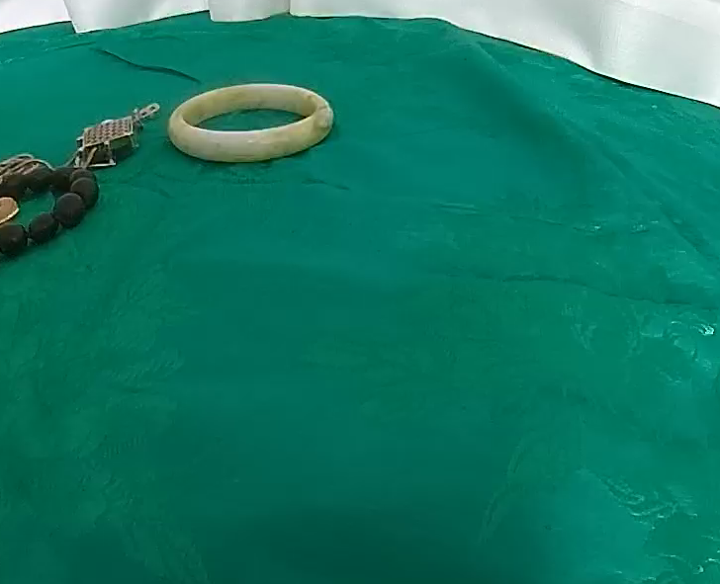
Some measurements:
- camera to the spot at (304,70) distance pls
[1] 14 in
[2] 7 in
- [1]
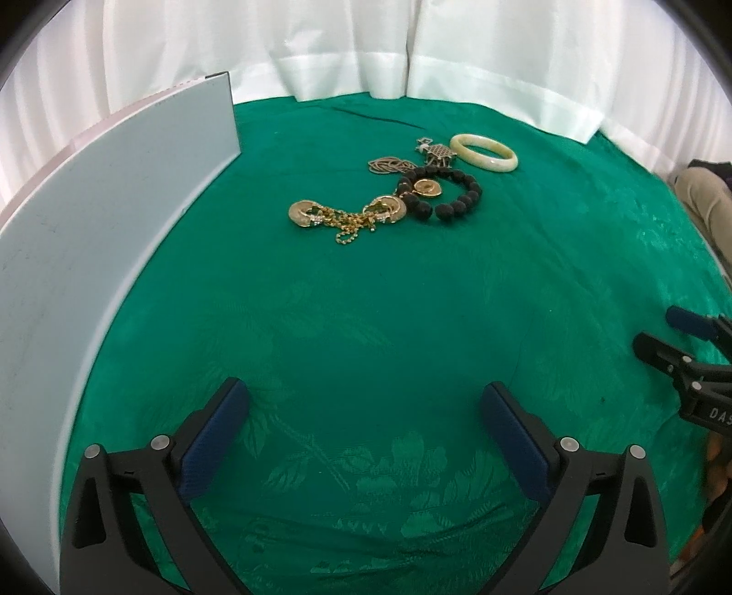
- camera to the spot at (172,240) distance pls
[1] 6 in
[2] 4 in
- [1]
